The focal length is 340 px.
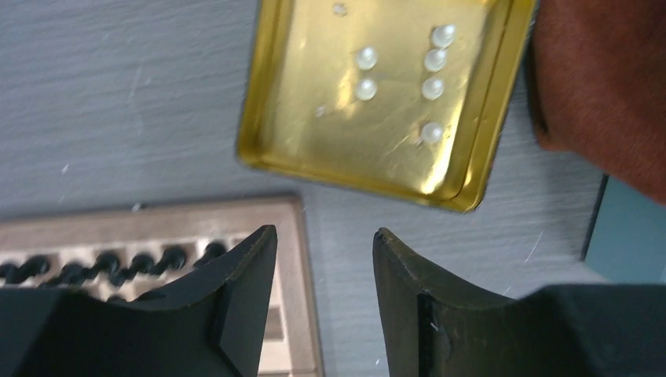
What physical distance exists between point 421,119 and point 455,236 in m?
0.100

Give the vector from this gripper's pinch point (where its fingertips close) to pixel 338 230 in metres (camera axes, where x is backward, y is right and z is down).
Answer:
(-0.138, 0.011, 0.014)

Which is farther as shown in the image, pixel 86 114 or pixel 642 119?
pixel 86 114

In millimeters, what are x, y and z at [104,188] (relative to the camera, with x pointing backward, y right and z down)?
(-297, -198, -3)

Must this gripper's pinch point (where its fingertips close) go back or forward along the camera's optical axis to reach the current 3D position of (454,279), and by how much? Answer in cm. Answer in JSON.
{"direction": "back", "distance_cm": 6.2}

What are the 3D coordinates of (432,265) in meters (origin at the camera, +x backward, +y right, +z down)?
(-0.097, 0.030, 0.021)

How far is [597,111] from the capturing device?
0.678 ft

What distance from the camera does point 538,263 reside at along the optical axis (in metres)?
0.278

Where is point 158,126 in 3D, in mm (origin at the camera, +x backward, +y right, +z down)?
(-284, -143, -55)

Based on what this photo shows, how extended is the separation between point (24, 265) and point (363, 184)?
29.3 centimetres

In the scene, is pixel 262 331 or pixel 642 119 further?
pixel 642 119

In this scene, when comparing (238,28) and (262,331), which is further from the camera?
(238,28)

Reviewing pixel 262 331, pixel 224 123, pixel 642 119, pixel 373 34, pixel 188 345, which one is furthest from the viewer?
pixel 224 123

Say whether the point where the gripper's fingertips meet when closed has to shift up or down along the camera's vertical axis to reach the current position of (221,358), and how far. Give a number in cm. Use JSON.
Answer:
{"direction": "down", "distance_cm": 1.8}

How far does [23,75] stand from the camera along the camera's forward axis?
286 mm

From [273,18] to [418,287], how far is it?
0.236m

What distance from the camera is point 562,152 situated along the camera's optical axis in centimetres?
26.2

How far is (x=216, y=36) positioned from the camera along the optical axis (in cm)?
26.9

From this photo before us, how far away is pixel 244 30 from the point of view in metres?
0.266

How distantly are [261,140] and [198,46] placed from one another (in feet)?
0.297

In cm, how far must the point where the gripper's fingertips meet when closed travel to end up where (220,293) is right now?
7.6

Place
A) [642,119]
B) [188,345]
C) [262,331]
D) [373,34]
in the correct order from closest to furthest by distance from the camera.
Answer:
[188,345] < [262,331] < [642,119] < [373,34]

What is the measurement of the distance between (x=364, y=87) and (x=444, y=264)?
0.159 metres

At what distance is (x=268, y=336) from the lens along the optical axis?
0.911 feet

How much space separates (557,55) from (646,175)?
92mm

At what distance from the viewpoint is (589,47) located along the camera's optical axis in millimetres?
223

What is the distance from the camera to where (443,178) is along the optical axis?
10.57 inches
